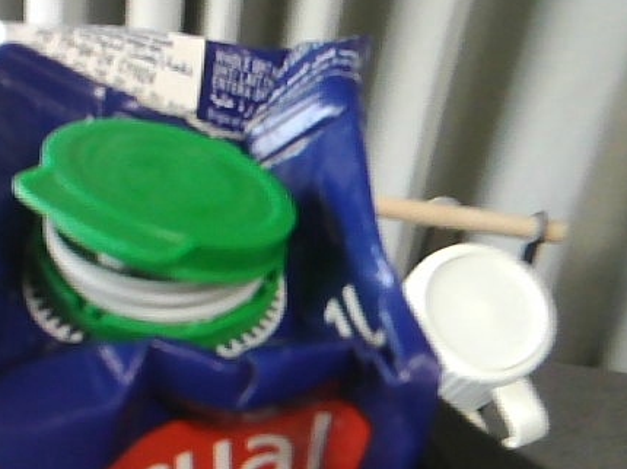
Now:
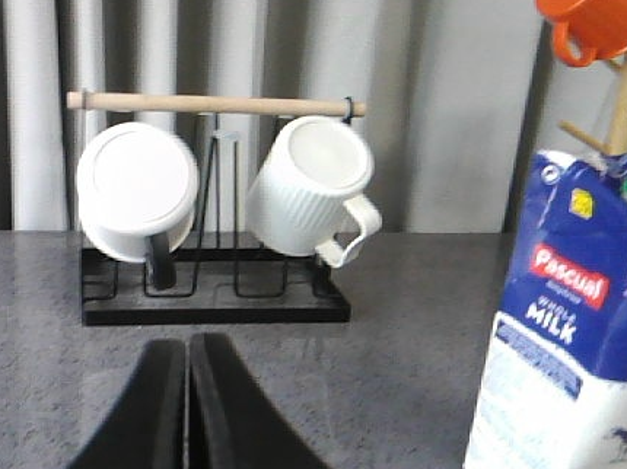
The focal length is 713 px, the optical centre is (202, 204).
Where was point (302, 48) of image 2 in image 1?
[494, 113]
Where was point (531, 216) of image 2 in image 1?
out of view
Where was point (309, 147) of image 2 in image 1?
[458, 297]
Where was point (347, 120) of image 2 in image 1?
[533, 247]
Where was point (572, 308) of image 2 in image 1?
out of view
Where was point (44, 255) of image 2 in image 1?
hidden
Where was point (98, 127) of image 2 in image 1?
hidden
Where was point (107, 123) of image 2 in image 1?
hidden
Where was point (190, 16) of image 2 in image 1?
hidden
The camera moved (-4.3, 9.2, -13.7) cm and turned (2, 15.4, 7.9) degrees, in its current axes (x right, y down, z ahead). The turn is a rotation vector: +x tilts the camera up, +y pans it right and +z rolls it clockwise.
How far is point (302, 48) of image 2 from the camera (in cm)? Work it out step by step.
Same point in image 1: (494, 113)
Lens distortion: small
With the camera's turn undone = (494, 113) rotated by (-2, -15.4, -7.9) degrees = (275, 120)
Parallax in y = 120 - 48 = 72 px
Pixels from centre = 120 - 204 = -84 px
Depth = (focal length * move down - pixels from centre * move ahead) / parallax = (713 * 9.2 - (-84) * (-13.7)) / 72 = (6559.6 - 1150.8) / 72 = 5408.8 / 72 = 75.1 cm
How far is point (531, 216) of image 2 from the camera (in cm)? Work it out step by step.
Same point in image 1: out of view, so can't triangulate
Depth: about 36.9 cm
